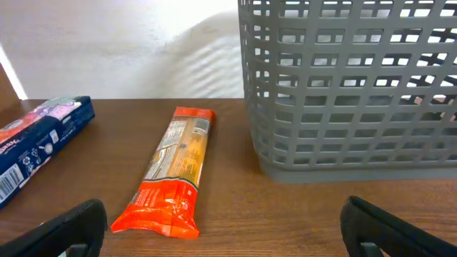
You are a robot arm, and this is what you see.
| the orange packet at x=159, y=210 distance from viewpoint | 0.263 m |
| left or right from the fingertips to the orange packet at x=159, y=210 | left |
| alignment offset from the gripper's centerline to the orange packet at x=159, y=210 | left by 0.078 m / down by 0.127 m |
